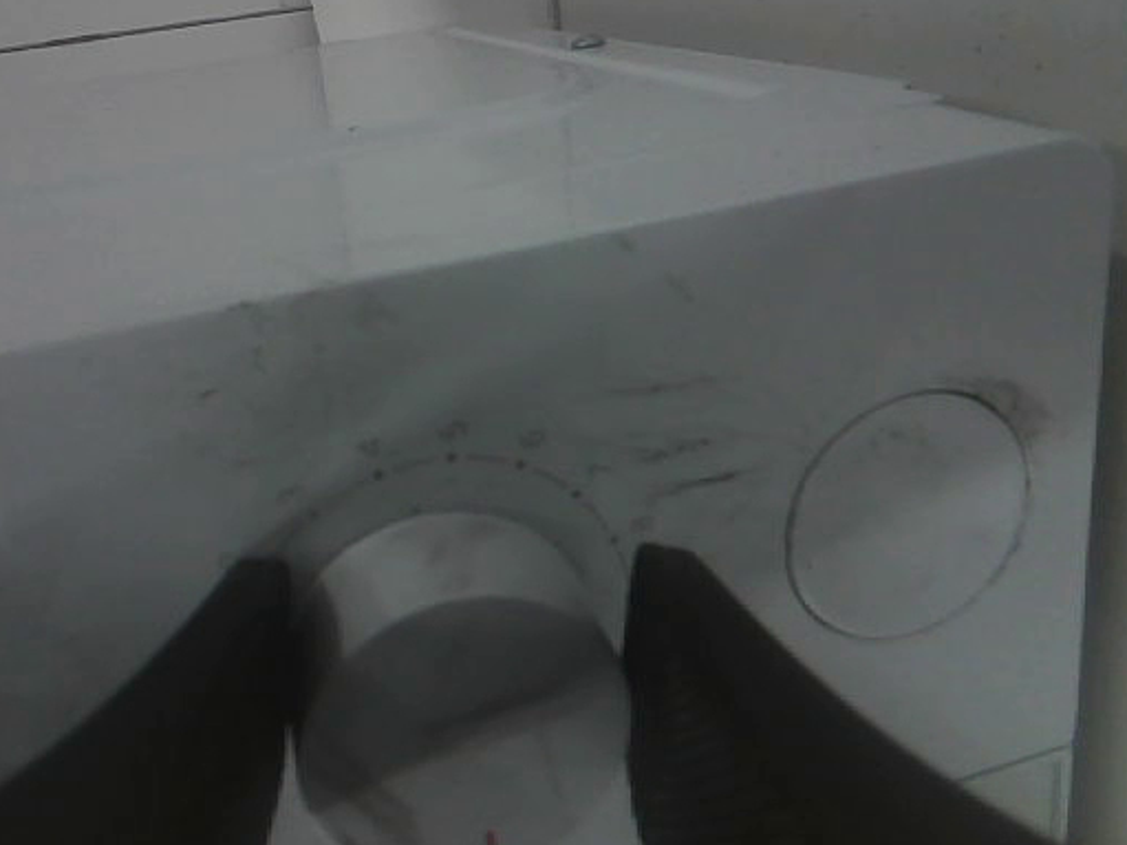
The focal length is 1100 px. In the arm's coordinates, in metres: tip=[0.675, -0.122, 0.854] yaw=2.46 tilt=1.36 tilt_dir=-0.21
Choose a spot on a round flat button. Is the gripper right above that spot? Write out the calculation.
Round flat button: at (905, 512)
Spot straight below the gripper: (453, 635)
Error right in the image ≈ -0.008 m (measured parallel to the ground, though from here the point appears right of the landing spot)
Error up in the image ≈ -0.009 m (measured parallel to the ground, though from here the point appears above the landing spot)
Image right, in the arm's axes = (cos(yaw), sin(yaw)) = (cos(2.46), sin(2.46)) = (-0.777, 0.630)
Image up, in the arm's axes = (-sin(yaw), cos(yaw)) = (-0.630, -0.777)
Move = error right · image right + error up · image up = -0.008 · (-0.777, 0.630) + (-0.009) · (-0.630, -0.777) = (0.012, 0.002) m
New position = tip + move = (0.675, -0.122) + (0.012, 0.002) = (0.687, -0.120) m
Length of the move = √(0.012² + 0.002²) = 0.012 m
Lined up (within 0.02 m)? 0.012 < 0.02, so yes
